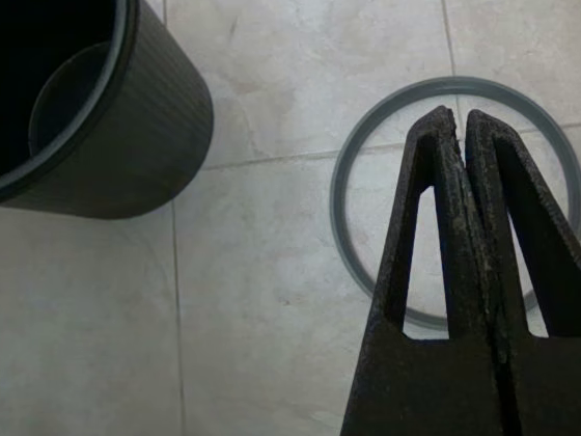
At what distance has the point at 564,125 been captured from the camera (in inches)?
25.49

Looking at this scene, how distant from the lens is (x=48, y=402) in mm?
714

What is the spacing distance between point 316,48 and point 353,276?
245 mm

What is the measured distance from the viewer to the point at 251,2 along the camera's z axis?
0.725 m

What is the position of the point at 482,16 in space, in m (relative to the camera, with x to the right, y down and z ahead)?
(0.205, -0.216, 0.675)

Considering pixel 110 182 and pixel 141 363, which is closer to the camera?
pixel 110 182

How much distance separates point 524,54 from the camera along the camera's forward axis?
663 millimetres

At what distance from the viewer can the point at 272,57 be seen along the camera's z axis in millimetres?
714

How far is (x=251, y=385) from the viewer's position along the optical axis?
26.66 inches

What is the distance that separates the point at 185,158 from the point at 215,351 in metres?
0.192

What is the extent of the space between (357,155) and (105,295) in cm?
28.9

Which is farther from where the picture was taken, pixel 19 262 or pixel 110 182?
pixel 19 262

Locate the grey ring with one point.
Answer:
[336,203]

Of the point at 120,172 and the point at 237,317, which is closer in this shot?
the point at 120,172

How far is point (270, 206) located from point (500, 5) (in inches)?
12.77

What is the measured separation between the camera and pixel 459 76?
67.5 centimetres

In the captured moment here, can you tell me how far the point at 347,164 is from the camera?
0.684m

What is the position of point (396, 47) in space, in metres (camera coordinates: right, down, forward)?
(0.113, -0.182, 0.690)
